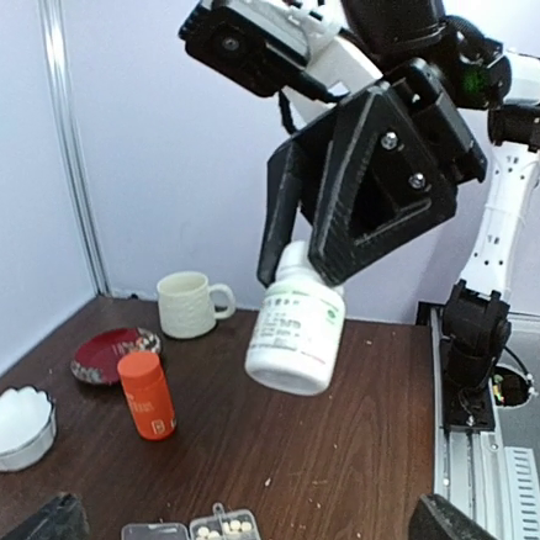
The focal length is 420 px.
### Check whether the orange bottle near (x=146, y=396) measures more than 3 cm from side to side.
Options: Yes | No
Yes

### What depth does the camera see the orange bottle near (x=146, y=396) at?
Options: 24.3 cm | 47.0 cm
47.0 cm

